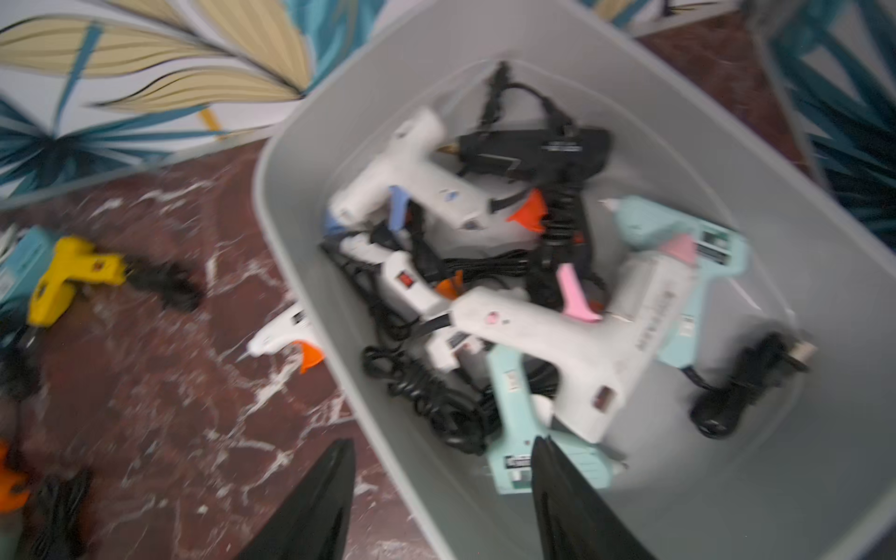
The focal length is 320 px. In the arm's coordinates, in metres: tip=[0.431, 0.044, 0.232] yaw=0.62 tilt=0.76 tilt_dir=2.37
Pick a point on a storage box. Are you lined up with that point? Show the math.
Storage box: pixel (703, 122)
Going straight down, the gripper lands at: (478, 404)
Offset right in the picture ≈ 0.177 m
Offset up in the picture ≈ 0.191 m
Picture right, in the arm's axes = (cos(yaw), sin(yaw)) = (cos(0.62), sin(0.62)) = (0.814, 0.581)
Picture up, in the arm's axes = (-sin(yaw), cos(yaw)) = (-0.581, 0.814)
Move = offset right × picture right + offset up × picture up = 0.177 × (0.814, 0.581) + 0.191 × (-0.581, 0.814) = (0.033, 0.258) m
Goal = tip + move = (0.431, 0.044) + (0.033, 0.258) = (0.464, 0.302) m
Distance to move = √(0.033² + 0.258²) = 0.260 m
Lined up (within 0.02 m)? 0.260 ≥ 0.02, so no
